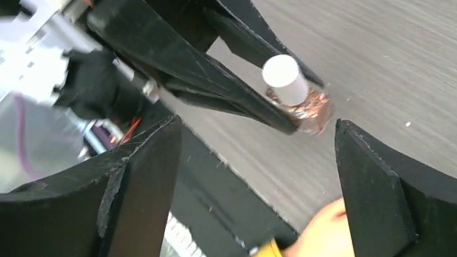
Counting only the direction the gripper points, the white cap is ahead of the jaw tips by 2 cm.
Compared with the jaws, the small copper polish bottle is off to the right.
